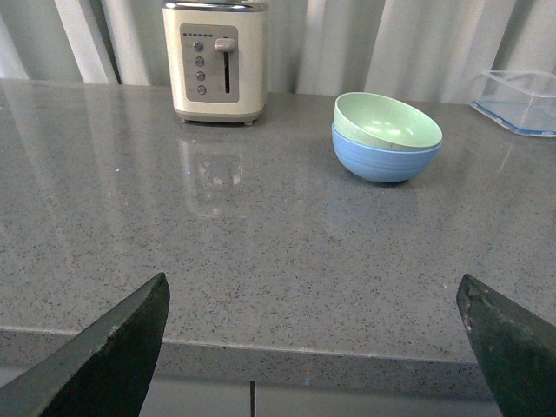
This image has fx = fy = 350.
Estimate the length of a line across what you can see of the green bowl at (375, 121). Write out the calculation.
True size ≈ 13.3 cm
Edges: (335, 110), (441, 137)
Size in the image = sqrt((441 - 335)^2 + (137 - 110)^2) = 109 px
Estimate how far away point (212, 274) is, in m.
0.281
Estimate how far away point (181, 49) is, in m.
0.505
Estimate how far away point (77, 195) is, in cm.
37.7
